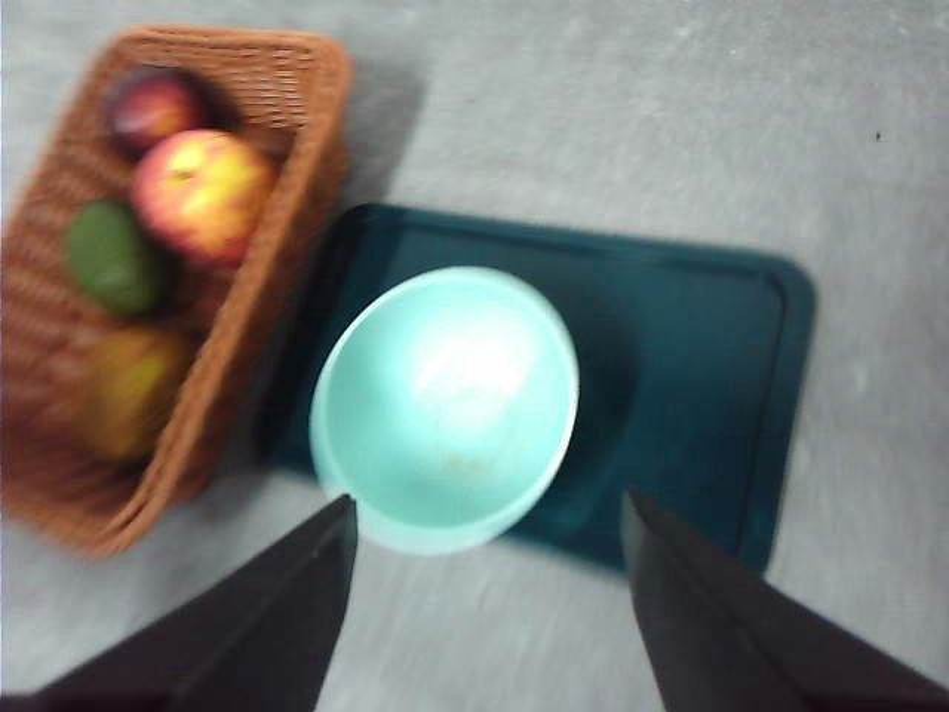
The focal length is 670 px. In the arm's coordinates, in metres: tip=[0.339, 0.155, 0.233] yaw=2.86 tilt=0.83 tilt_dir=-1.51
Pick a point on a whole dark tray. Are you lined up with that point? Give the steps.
Whole dark tray: at (682, 402)
Spot straight below the gripper: (640, 586)
Gap right in the image ≈ 0.028 m
Gap up in the image ≈ 0.082 m
Image right, in the arm's axes = (cos(yaw), sin(yaw)) = (cos(2.86), sin(2.86)) = (-0.961, 0.278)
Image up, in the arm's axes = (-sin(yaw), cos(yaw)) = (-0.278, -0.961)
Move = gap right * image right + gap up * image up = 0.028 * (-0.961, 0.278) + 0.082 * (-0.278, -0.961) = (-0.050, -0.071) m
New position = tip + move = (0.339, 0.155) + (-0.050, -0.071) = (0.289, 0.084) m
Distance to move = sqrt((-0.050)^2 + (-0.071)^2) = 0.087 m
Lined up (within 0.02 m)? 0.087 >= 0.02, so no
